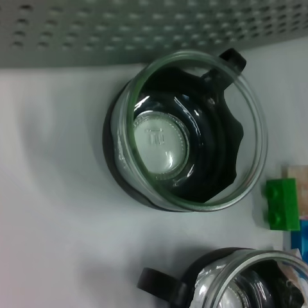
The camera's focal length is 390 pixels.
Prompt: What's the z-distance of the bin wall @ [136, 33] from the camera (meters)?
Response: About 0.166 meters.

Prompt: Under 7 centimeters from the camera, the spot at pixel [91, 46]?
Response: No.

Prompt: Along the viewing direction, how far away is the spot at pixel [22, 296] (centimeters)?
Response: About 17.9 centimeters.

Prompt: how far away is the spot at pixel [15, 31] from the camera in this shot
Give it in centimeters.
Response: About 14.4 centimeters.

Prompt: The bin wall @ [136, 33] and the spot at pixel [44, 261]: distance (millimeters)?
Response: About 113 millimeters.

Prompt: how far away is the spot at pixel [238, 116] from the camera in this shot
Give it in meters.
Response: About 0.206 meters.

